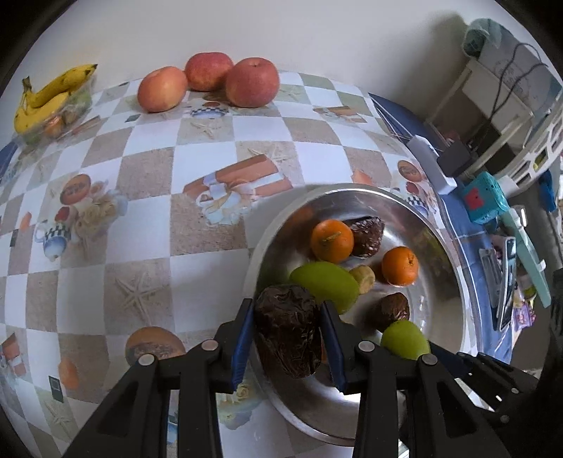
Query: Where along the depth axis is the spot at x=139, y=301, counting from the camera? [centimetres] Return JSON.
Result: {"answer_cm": 14.1}
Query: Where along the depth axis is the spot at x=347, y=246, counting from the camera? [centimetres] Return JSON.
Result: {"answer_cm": 17.1}
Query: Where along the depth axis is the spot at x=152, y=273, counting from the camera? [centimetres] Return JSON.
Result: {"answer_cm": 15.3}
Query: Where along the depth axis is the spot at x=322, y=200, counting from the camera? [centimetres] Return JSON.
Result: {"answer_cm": 18.4}
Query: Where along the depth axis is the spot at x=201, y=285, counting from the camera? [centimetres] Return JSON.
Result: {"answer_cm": 16.0}
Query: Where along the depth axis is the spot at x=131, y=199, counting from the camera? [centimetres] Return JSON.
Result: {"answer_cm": 16.8}
